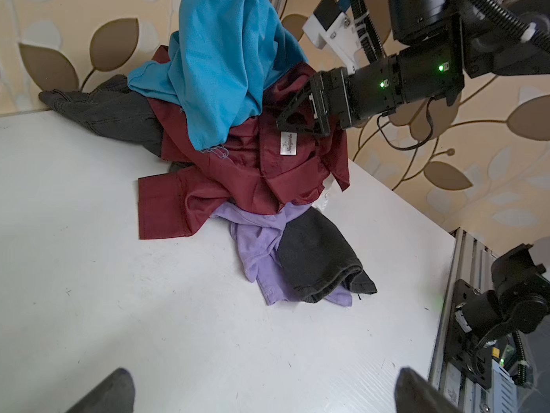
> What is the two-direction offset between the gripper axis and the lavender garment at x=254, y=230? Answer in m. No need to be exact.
Go 0.01m left and 0.08m down.
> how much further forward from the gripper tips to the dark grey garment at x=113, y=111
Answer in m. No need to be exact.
The dark grey garment at x=113, y=111: 0.38m.
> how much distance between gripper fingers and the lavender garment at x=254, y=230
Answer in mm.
About 300mm.
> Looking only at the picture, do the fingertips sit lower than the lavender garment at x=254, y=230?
Yes.
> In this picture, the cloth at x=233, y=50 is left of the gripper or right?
Easy: left.
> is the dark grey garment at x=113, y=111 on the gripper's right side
No.
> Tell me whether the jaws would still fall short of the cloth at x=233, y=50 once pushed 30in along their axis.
No.
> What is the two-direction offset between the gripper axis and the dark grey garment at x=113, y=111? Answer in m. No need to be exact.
Move 0.23m left and 0.06m up.
